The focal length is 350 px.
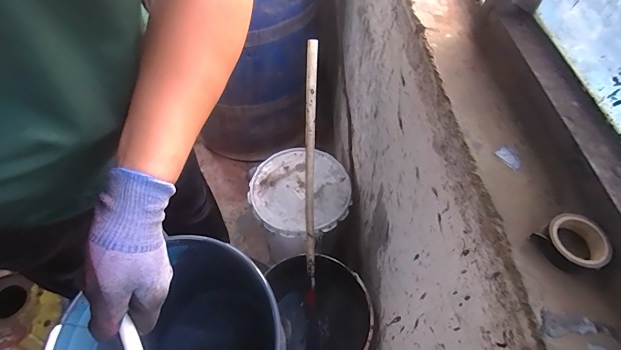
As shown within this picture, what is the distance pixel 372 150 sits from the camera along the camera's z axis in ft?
2.763

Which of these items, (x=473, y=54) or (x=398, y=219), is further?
(x=398, y=219)

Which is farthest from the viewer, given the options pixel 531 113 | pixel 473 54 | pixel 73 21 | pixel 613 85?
pixel 473 54

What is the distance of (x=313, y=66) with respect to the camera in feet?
2.372

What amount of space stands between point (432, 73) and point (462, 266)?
24.7 cm

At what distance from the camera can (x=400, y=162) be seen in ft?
1.991

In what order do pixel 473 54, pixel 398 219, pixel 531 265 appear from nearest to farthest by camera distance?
pixel 531 265 → pixel 473 54 → pixel 398 219

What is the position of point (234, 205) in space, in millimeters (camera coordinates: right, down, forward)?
(-294, 120, 1346)

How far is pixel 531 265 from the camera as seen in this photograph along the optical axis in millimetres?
304

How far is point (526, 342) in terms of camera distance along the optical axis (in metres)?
0.285

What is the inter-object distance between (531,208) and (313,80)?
502mm

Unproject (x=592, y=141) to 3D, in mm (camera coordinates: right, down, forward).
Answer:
(274, -33, 337)

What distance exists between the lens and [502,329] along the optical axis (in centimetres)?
32.1

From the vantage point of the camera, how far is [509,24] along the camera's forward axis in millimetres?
444

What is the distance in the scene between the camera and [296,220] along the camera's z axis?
93.1 centimetres

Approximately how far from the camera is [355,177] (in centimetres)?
102.8

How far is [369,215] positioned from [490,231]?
56.6 cm

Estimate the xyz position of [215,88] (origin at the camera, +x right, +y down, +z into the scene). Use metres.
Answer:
(-0.094, -0.085, 0.343)

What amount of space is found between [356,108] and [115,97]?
2.513ft

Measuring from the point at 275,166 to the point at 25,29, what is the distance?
2.757ft

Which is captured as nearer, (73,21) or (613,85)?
(73,21)

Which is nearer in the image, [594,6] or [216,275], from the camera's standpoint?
[594,6]

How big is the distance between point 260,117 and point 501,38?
2.942 feet
